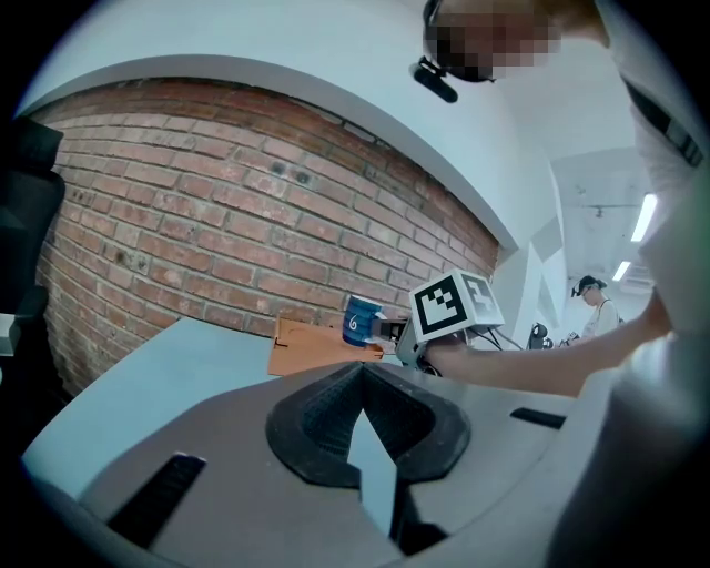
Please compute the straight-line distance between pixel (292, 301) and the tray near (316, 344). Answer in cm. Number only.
16.2
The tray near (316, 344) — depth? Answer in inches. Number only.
12.1
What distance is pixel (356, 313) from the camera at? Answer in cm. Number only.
31.2
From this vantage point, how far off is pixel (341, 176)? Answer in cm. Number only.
43.4
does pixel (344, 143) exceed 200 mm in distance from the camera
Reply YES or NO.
YES
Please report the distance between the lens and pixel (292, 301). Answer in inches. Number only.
16.6
